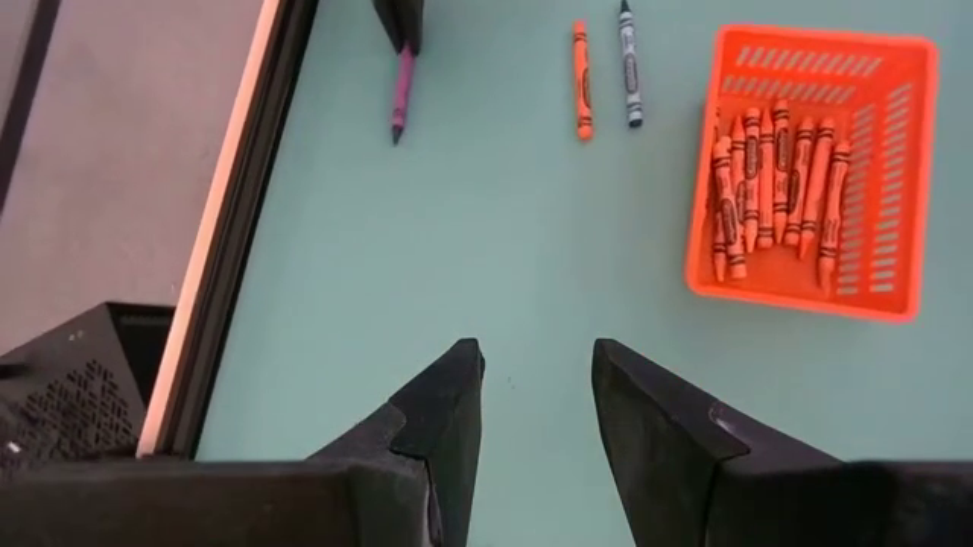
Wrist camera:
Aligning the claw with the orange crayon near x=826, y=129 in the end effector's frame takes 0.198 meters to the right and 0.038 meters up.
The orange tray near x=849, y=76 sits 0.299 meters from the gripper's fingertips.
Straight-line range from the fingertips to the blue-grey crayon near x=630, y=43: 0.291 meters.
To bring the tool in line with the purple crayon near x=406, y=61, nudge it left.
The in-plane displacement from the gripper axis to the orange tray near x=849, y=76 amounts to 0.199 meters to the right and 0.068 meters up.
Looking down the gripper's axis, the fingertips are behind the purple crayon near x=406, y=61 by 0.278 meters.
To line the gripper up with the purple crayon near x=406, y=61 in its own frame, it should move 0.070 meters to the left and 0.080 meters up.
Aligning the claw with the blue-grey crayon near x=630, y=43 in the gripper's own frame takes 0.082 meters to the right and 0.090 meters up.
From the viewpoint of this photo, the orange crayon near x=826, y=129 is 0.304 meters away.
